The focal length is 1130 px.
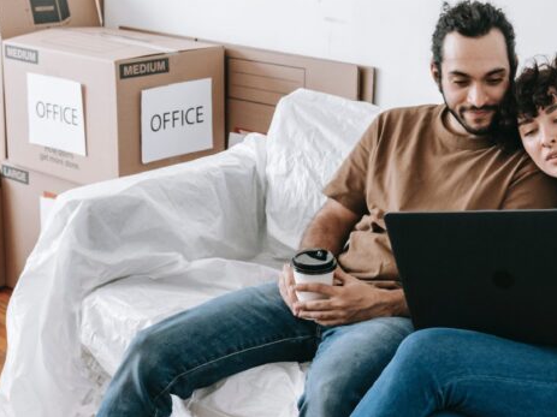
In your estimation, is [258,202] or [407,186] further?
[258,202]

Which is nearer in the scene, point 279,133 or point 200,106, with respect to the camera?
point 279,133

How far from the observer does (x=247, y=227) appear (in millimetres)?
2388

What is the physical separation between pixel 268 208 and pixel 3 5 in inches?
41.4

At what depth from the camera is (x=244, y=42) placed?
2905 millimetres

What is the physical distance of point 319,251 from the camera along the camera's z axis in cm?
181

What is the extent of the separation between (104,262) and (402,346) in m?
0.81

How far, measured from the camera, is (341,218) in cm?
209

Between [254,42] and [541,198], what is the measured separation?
4.07 ft

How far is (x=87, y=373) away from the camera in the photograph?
214cm

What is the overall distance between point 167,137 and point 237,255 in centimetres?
57

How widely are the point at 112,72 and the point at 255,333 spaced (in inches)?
40.5

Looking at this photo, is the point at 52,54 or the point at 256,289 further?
the point at 52,54

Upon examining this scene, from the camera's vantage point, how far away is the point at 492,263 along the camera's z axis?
4.78 ft

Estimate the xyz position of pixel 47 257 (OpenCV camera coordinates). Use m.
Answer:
(-0.43, 0.09, 2.14)

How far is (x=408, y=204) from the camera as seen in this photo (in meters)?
1.92

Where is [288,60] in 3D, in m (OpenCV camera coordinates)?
(0.02, -0.36, 2.76)

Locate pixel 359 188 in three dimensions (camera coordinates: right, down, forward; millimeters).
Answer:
(147, -37, 2063)

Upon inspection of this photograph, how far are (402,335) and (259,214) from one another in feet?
2.41

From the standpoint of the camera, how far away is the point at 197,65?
9.35ft

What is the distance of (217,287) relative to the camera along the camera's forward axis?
2189mm

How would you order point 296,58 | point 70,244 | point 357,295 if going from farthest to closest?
point 296,58 → point 70,244 → point 357,295

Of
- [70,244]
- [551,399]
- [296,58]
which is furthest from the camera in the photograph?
[296,58]
